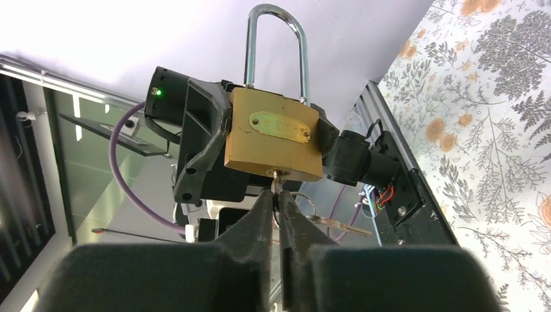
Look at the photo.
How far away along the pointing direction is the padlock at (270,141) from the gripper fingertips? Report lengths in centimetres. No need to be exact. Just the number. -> 2
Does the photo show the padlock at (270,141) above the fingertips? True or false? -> True
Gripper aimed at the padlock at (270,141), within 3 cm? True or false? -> True
